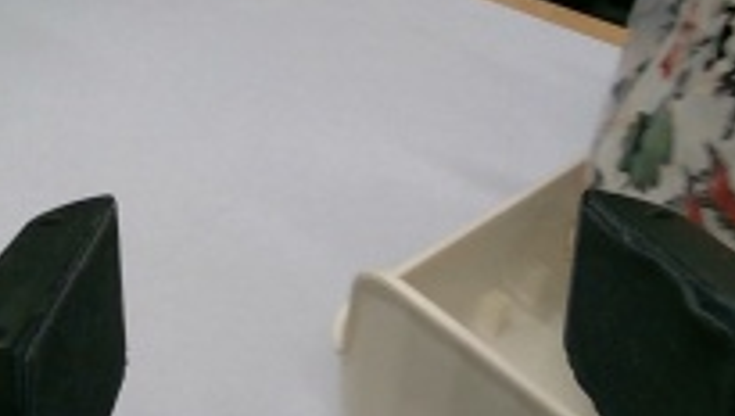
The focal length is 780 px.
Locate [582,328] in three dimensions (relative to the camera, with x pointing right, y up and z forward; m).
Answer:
(0.026, -0.015, 0.099)

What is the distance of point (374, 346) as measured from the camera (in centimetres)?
18.9

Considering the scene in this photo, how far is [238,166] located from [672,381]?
11.80 inches

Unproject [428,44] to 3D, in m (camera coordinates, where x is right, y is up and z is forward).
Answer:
(0.036, 0.100, 0.485)

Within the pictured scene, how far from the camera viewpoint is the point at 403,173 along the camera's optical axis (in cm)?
37.2

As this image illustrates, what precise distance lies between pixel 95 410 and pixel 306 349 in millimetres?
198

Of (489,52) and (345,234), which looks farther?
(489,52)

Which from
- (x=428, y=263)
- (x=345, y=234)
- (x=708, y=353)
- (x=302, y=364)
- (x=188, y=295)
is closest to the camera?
(x=708, y=353)

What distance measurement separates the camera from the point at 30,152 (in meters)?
0.360

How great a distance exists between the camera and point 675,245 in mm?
86

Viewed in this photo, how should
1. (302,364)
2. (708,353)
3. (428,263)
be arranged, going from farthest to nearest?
1. (302,364)
2. (428,263)
3. (708,353)

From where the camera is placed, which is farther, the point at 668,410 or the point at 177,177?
the point at 177,177

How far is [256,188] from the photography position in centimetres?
35.3

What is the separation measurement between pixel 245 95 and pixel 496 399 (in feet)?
0.945

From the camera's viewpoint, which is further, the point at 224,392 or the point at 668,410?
the point at 224,392

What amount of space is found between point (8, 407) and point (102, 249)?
2.4cm

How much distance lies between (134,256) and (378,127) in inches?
5.90

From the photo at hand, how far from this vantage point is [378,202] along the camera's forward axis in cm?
35.1

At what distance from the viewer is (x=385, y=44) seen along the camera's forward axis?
1.575ft

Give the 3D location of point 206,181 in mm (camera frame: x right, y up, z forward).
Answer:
(-75, 12, 353)

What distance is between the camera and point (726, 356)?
0.237ft

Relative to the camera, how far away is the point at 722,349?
0.239 ft

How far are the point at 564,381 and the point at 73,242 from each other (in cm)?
22.3
